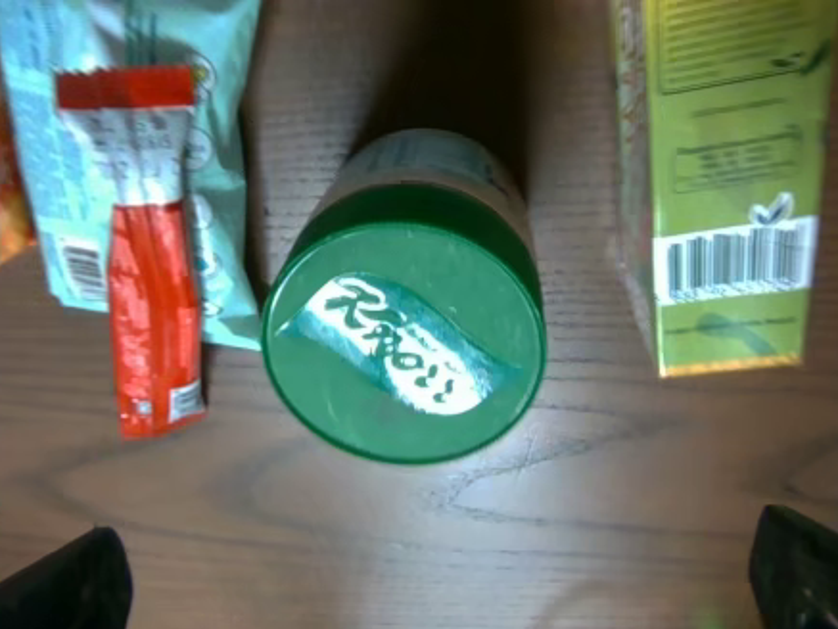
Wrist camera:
Is the gripper lined up with the green tea carton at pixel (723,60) to within 2 inches? Answer yes or no.
Answer: No.
Under 3.4 inches from my fingertips to the green lid? Answer yes or no.
Answer: Yes.
Checking: how far is the green tea carton from my camera right now, in inches? No need to be exact.
Answer: About 5 inches.
